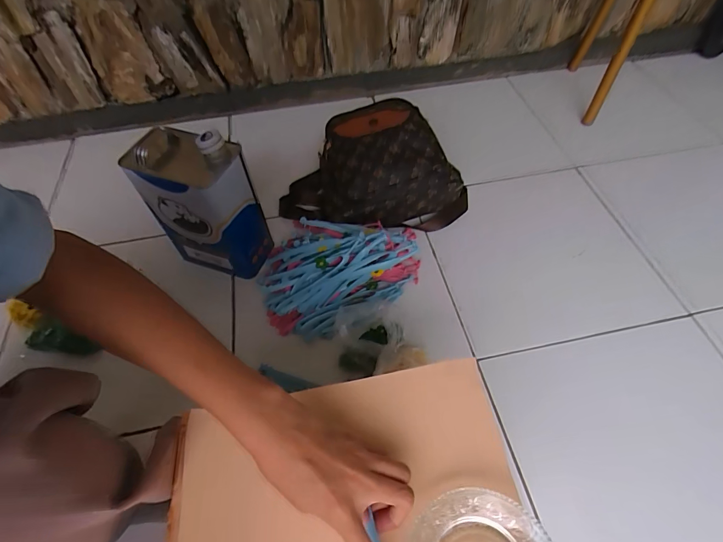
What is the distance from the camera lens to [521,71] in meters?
1.066

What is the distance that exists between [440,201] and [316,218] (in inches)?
9.36

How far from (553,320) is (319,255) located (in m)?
0.440

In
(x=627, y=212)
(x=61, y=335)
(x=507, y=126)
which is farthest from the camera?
(x=507, y=126)

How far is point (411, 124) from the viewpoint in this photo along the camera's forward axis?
728 millimetres

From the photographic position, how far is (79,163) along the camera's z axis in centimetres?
97.3

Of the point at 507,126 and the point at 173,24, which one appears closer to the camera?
the point at 173,24

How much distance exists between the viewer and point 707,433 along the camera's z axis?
0.614 meters

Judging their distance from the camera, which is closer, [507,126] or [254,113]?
[254,113]

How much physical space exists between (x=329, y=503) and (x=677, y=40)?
1466 mm

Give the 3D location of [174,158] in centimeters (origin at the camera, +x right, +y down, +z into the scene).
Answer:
(-28.1, -17.0, 57.7)

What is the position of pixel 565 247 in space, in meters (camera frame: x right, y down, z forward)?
(0.392, -0.045, 0.737)

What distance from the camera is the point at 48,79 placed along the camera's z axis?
2.826 feet

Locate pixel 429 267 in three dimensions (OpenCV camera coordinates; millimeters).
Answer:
(128, -6, 717)

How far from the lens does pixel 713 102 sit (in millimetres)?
1063

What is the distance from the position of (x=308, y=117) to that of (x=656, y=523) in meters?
1.117

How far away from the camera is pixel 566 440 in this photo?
28.15 inches

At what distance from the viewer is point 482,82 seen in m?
1.082

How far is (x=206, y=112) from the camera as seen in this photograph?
3.153 ft

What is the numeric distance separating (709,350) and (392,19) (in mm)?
902

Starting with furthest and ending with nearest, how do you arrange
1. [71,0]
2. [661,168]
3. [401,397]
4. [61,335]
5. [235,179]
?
[661,168], [71,0], [61,335], [235,179], [401,397]

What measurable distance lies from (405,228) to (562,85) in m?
0.725

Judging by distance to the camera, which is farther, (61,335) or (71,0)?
(71,0)
